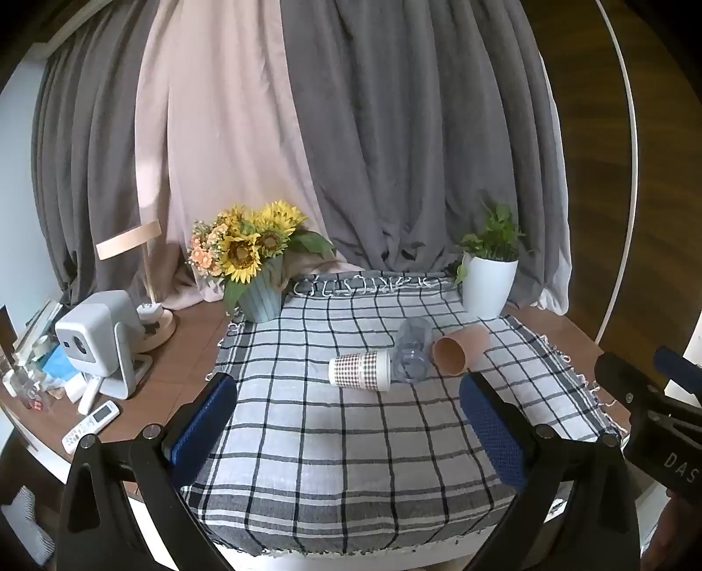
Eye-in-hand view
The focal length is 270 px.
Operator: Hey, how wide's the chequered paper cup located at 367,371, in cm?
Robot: approx. 5.6 cm
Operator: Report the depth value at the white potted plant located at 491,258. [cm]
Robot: approx. 55.8 cm
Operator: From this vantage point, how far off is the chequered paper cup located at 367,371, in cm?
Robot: approx. 40.2 cm
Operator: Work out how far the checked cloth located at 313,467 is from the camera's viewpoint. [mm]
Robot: approx. 305 mm
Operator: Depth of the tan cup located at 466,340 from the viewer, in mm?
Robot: approx. 434 mm
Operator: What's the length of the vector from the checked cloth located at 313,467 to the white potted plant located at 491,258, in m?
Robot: approx. 0.553 m
